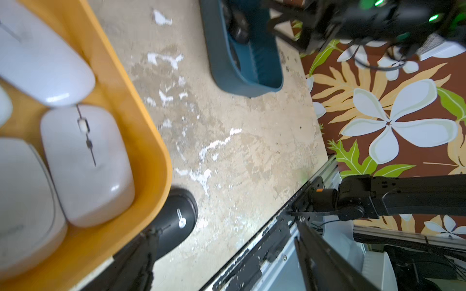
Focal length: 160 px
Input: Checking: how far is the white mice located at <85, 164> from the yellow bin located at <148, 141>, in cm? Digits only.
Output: 5.5
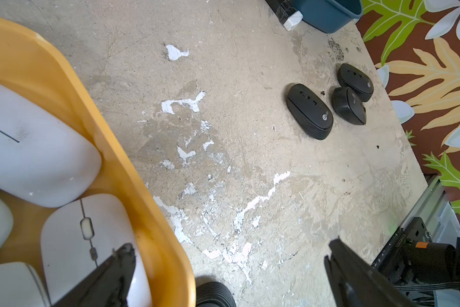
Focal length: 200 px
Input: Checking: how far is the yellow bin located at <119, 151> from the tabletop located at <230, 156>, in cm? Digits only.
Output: 14.0
